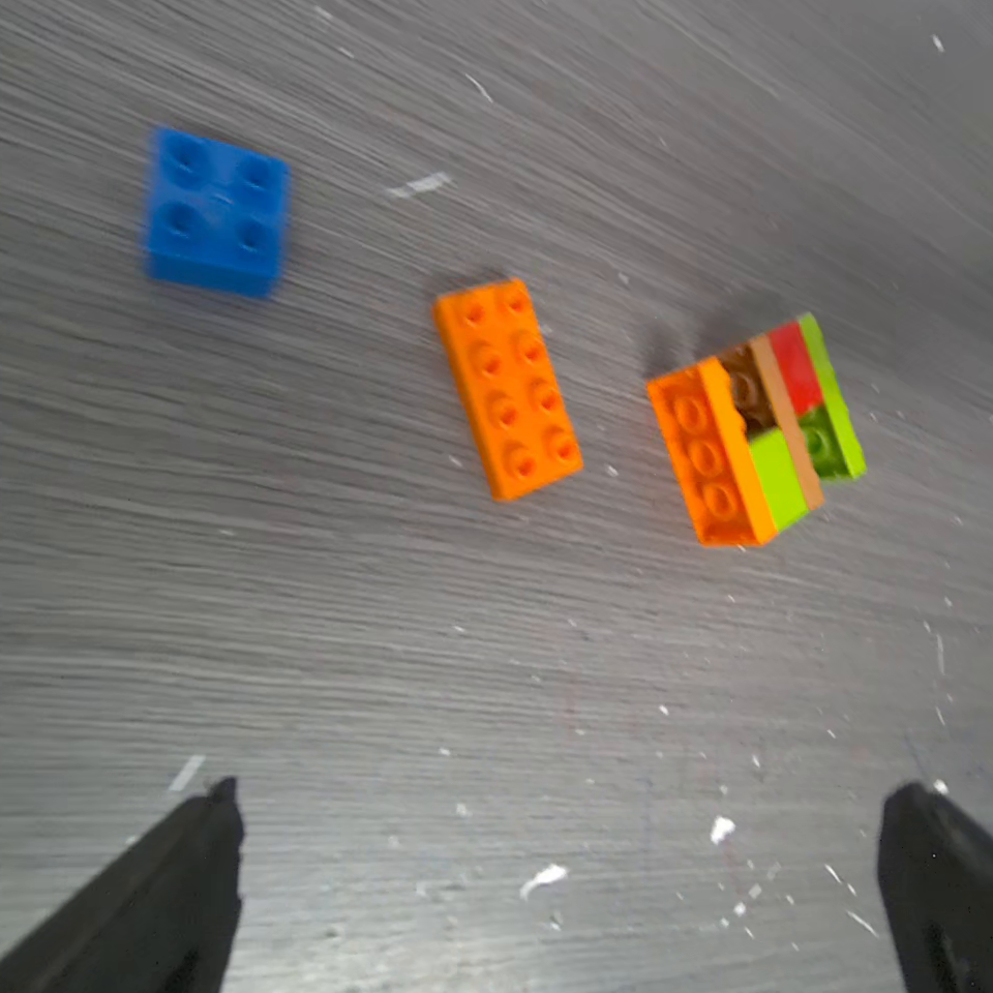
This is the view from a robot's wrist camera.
If this photo were rotated 90 degrees counterclockwise, would the orange oblong brick located at (486, 320) be below or above the small square blue lego brick located at (217, 203)? above
Would a line sliding down from the top of the photo reach the small square blue lego brick located at (217, 203) before the lime green oblong brick located at (838, 461)? yes
Suppose the orange oblong brick located at (486, 320) is pushed on its left side, camera view. Does it slide toward the small square blue lego brick located at (217, 203)? no
Flicking between left and right images of a stereo camera here, which would appear to jump less: the lime green oblong brick located at (838, 461) or the small square blue lego brick located at (217, 203)? the lime green oblong brick
If a depth image from this camera shows near things brighter, would the small square blue lego brick located at (217, 203) appear brighter than the lime green oblong brick located at (838, 461)? yes
